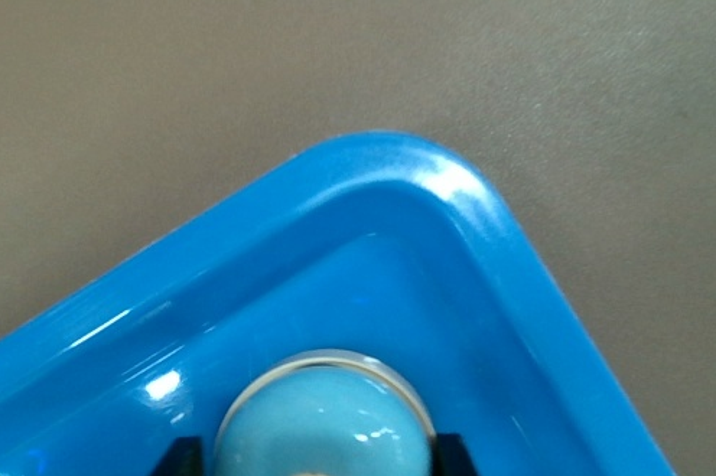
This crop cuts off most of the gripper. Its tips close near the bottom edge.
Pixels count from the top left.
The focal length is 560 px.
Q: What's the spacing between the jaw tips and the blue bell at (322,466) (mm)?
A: Looks like 38 mm.
